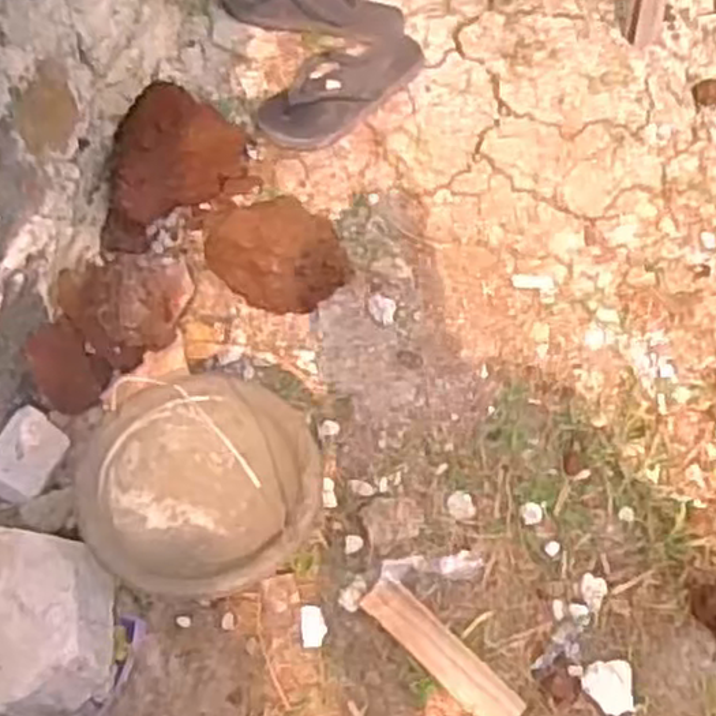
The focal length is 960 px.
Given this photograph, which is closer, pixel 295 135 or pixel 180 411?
pixel 180 411

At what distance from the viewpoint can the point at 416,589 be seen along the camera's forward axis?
113.0 cm

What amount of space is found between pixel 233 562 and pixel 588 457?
476 millimetres

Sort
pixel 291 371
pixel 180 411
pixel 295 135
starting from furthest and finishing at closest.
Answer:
pixel 295 135
pixel 291 371
pixel 180 411

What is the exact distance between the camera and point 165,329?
46.94 inches

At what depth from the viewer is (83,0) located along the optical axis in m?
1.191

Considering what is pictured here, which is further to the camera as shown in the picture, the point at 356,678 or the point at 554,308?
the point at 554,308

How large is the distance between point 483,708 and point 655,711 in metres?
0.192

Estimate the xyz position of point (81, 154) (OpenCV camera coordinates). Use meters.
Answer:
(-0.351, -0.258, 1.244)

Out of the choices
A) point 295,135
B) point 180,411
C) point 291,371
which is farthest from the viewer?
point 295,135

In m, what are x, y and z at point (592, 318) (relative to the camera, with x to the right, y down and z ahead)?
(0.315, -0.053, 1.292)

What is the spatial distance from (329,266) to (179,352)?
0.220 meters

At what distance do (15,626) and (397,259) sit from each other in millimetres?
666

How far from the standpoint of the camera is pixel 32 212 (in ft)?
3.794

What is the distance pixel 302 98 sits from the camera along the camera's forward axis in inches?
54.80

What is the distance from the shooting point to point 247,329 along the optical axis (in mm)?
1288

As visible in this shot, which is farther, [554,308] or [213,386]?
[554,308]

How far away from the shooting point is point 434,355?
1.276 metres

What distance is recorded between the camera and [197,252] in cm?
134.4

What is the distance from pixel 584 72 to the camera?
1.432 meters

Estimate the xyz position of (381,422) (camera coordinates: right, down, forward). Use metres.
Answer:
(0.030, 0.082, 1.231)

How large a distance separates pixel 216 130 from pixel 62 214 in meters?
0.231

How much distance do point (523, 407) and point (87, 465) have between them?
54.3cm
